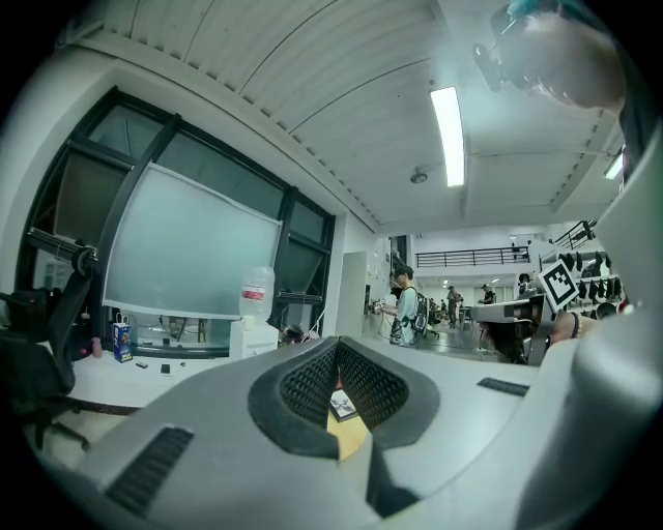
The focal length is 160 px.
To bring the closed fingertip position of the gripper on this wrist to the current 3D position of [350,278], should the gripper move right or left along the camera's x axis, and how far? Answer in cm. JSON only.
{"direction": "right", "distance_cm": 24.9}

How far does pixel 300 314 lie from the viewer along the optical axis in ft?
8.49

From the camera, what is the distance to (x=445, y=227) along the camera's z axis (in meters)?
2.59

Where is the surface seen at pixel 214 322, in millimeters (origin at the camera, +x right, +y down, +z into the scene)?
(-1224, 617, 1352)

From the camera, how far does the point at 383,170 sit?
1888 mm

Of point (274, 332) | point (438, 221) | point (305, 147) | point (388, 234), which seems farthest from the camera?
point (388, 234)

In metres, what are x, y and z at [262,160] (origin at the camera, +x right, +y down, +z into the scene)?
(-0.821, -1.204, 1.558)

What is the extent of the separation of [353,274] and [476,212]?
2511mm

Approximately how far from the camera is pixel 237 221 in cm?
147.9

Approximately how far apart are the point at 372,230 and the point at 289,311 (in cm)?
234.6

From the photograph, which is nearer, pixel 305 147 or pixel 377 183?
pixel 305 147

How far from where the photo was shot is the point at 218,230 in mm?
1317

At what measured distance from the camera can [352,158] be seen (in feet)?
5.86

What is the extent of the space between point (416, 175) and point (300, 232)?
1.73m

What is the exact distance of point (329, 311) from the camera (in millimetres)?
2294

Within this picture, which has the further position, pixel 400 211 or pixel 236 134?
pixel 400 211

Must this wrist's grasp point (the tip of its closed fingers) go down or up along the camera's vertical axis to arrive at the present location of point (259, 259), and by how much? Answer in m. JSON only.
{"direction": "up", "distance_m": 0.100}

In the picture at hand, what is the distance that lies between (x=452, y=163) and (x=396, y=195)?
1.19 m

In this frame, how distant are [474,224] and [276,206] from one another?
336.5cm

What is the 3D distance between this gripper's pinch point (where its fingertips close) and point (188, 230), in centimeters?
165.9

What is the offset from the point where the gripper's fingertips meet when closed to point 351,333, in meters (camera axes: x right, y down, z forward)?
(0.246, 0.893, 1.876)

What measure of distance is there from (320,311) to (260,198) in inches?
71.38

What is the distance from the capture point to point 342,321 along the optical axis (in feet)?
6.96

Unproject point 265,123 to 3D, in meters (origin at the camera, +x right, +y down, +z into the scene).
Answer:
(-0.701, -1.467, 1.243)

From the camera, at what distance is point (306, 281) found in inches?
97.29

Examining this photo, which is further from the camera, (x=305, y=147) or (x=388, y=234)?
(x=388, y=234)

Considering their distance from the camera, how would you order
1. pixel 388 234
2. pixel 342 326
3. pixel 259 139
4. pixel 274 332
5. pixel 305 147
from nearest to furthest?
pixel 274 332
pixel 259 139
pixel 305 147
pixel 342 326
pixel 388 234
